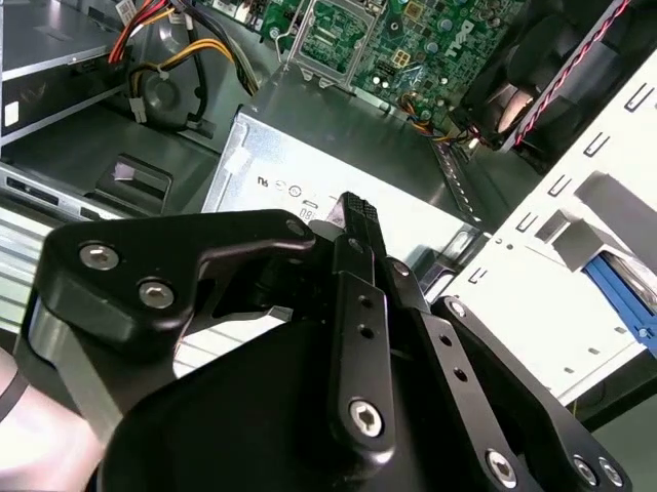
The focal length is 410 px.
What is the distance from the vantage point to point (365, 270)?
0.11 meters

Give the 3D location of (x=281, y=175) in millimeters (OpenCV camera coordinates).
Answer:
(-23, -35, 207)

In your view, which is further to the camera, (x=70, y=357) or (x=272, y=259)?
(x=272, y=259)

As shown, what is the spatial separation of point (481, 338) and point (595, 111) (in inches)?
4.98

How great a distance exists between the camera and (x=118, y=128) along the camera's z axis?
0.32 meters

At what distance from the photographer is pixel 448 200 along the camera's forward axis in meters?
0.23

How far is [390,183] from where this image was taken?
0.21 m

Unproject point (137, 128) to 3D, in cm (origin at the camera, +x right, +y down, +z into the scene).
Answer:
(-15.6, -9.5, 33.0)

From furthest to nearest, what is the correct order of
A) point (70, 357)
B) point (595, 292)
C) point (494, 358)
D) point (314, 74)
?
point (595, 292), point (314, 74), point (494, 358), point (70, 357)

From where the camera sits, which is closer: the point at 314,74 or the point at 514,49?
the point at 514,49

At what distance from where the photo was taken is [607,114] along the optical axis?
0.17 metres

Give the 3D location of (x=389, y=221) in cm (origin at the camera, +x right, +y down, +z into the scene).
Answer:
(3.3, -1.2, 21.8)

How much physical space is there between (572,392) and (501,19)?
1.517ft

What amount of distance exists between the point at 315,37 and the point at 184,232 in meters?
0.25

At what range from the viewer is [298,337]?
8.5cm

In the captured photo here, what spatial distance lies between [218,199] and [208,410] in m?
0.17

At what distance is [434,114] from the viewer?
0.32m

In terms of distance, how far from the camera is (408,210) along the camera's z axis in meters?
0.21

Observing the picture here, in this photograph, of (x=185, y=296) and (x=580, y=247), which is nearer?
(x=185, y=296)

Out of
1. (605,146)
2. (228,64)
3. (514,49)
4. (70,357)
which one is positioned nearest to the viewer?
(70,357)

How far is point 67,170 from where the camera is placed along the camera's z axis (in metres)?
0.25

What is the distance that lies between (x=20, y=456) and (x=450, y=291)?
40.5 cm

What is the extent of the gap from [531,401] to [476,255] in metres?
0.13
